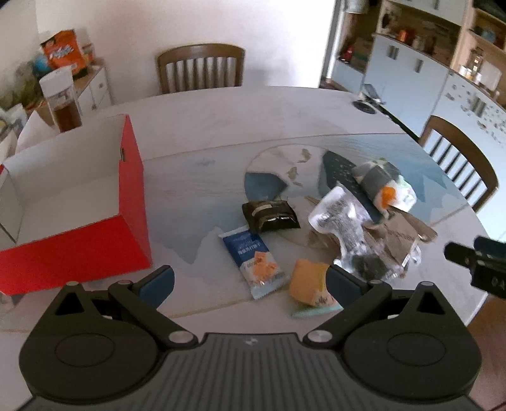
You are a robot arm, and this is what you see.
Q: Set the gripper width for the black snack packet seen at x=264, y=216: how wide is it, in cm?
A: About 4.1 cm, judging by the image.
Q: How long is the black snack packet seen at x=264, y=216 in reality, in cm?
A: 6.7 cm end to end.
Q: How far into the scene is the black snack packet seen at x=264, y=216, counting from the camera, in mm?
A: Roughly 302 mm.
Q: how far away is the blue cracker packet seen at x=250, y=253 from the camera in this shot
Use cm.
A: 27.7 cm.
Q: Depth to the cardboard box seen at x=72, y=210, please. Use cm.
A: About 30.2 cm.
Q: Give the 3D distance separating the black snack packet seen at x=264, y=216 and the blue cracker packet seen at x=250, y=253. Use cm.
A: I get 5.3 cm.
